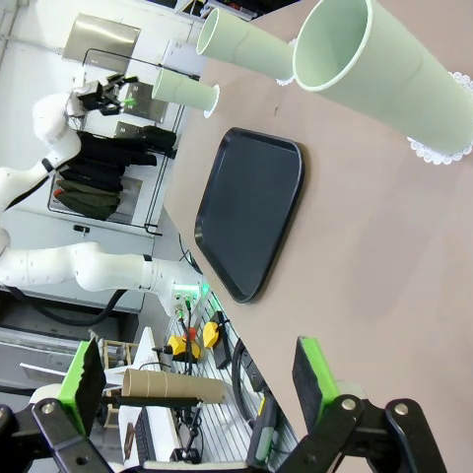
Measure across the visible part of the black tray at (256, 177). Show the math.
Physical size ≈ 26.5 cm
Edges: (222, 281), (271, 136)
Apparent size = √((271 − 222)² + (281 − 136)²) = 153 px
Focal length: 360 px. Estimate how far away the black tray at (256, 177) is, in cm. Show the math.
Distance from the camera = focal length × physical size ÷ apparent size = 360 × 26.5 ÷ 153 = 62.4 cm
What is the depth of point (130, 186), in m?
4.390
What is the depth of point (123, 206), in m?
4.466
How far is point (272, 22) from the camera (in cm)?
63.2
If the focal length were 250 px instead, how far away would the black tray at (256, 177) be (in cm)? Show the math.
Distance from the camera = focal length × physical size ÷ apparent size = 250 × 26.5 ÷ 153 = 43.3 cm
